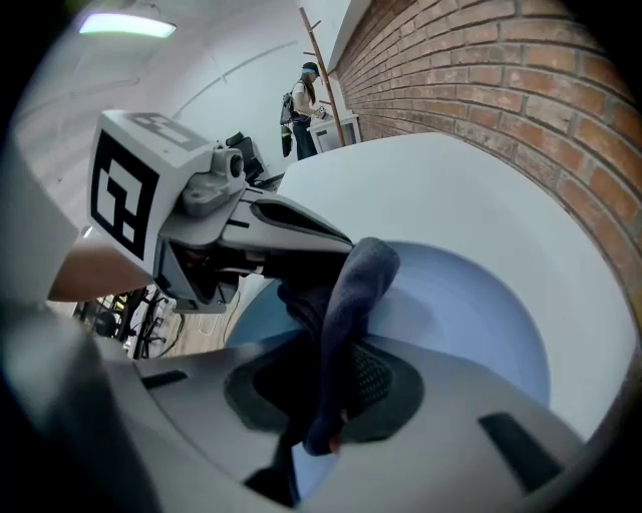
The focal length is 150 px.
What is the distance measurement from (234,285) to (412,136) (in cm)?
66.6

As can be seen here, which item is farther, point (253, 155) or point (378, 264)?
point (253, 155)

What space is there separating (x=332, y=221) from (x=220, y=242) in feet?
0.610

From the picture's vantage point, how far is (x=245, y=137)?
203.4 cm

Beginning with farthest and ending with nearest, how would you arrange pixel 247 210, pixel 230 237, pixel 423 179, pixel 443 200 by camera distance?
pixel 423 179 > pixel 443 200 > pixel 247 210 > pixel 230 237

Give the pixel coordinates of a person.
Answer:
[302, 94]

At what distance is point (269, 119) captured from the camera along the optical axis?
1.892m

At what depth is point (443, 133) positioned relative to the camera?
0.388 m

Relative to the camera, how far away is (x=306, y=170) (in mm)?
415

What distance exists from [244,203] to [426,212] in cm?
23.0

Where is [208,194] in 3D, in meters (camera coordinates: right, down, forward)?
(-0.066, -0.033, 0.070)

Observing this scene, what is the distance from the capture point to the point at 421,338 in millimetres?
110

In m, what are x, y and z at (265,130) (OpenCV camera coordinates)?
(-0.993, -2.062, 2.016)

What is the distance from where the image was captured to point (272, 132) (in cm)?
205.5

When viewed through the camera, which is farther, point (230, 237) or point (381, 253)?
point (381, 253)

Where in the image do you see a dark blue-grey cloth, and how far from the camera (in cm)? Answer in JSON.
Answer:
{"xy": [351, 292], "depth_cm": 9.3}

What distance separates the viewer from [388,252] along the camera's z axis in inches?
4.02

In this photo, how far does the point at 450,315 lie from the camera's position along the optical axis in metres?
0.105

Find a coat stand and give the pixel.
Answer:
[319, 58]

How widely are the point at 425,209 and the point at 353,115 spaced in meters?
1.934
